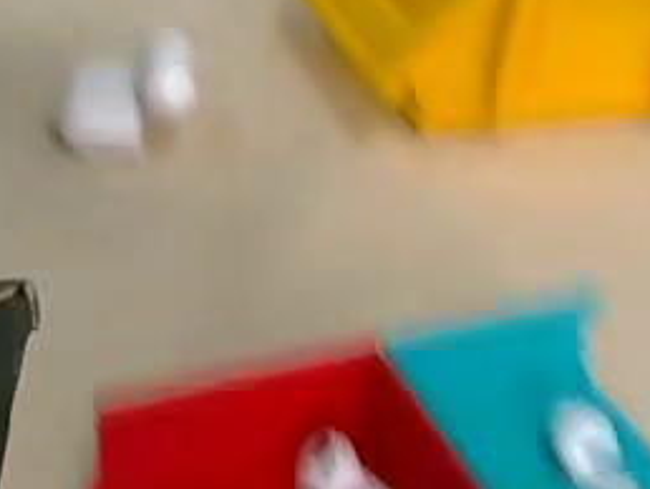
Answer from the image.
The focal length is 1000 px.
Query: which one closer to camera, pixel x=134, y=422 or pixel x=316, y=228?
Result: pixel x=134, y=422
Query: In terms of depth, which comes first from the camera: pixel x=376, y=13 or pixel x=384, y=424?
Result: pixel x=384, y=424
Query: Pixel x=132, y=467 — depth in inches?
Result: approx. 9.5 inches
